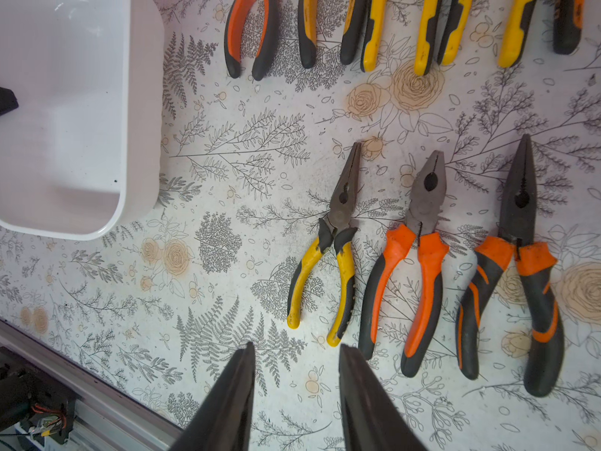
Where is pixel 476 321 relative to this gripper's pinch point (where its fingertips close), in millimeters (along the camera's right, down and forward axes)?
(125, 13, 86)

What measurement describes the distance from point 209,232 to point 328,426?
21.4 cm

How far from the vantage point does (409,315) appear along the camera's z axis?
215 mm

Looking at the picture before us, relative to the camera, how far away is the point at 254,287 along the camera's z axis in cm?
26.1

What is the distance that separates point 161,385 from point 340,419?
0.713 ft

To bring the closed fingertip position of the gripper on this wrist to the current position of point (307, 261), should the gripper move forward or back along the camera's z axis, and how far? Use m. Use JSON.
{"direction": "forward", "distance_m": 0.131}

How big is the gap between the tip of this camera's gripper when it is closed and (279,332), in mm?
166

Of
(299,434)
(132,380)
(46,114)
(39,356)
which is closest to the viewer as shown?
(299,434)

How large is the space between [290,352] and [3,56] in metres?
0.39

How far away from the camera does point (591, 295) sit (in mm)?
177

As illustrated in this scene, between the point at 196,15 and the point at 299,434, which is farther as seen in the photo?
the point at 196,15

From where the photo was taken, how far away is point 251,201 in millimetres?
259

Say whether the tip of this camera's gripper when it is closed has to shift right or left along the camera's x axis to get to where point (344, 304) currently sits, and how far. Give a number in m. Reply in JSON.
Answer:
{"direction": "right", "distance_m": 0.039}

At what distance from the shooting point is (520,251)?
17.7 centimetres

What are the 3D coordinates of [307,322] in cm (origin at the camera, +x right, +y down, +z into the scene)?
(0.6, 8.7, 24.4)

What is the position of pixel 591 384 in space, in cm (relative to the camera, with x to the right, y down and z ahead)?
(19.6, 10.0, 17.8)

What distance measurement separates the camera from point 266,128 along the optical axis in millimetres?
252

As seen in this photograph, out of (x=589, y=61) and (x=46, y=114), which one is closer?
(x=589, y=61)

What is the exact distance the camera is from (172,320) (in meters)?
0.30

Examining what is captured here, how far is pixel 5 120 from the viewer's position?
247 mm

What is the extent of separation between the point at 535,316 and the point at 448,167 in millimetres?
112

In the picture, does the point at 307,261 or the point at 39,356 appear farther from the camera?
the point at 39,356

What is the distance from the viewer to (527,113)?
18.5 cm

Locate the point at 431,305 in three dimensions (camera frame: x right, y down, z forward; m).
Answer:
(0.099, 0.056, 0.194)

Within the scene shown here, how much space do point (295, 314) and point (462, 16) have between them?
25.2cm

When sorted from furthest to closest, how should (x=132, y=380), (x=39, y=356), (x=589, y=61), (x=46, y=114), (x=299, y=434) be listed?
(x=39, y=356) → (x=132, y=380) → (x=46, y=114) → (x=299, y=434) → (x=589, y=61)

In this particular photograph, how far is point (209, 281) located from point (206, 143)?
0.14 m
